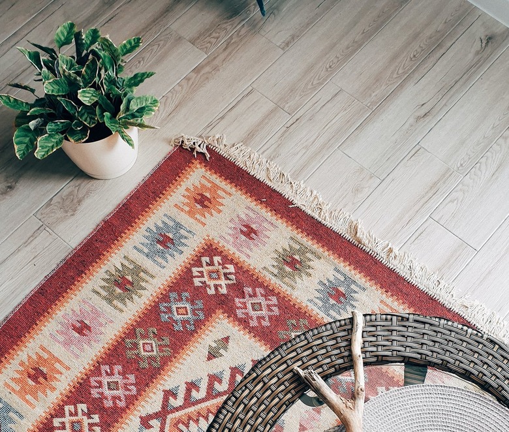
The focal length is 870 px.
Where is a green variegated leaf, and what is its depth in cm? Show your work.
Location: (136, 124)
Edge pixels: (119, 121), (158, 128)
Size in pixels = √((158 − 119)² + (128 − 121)²) = 40 px
Real size ≈ 10.5 cm
Depth = focal length × real size / size in pixels = 870 × 10.5 / 40 = 228.4 cm
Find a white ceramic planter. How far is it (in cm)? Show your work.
Location: (104, 155)
Edge pixels: (70, 158), (137, 152)
Size in pixels = √((137 − 70)² + (158 − 152)²) = 67 px
Real size ≈ 18.5 cm
Depth = focal length × real size / size in pixels = 870 × 18.5 / 67 = 240.2 cm
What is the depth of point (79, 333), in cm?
231.4
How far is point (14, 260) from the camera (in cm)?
240.3
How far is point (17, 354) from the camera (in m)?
2.290
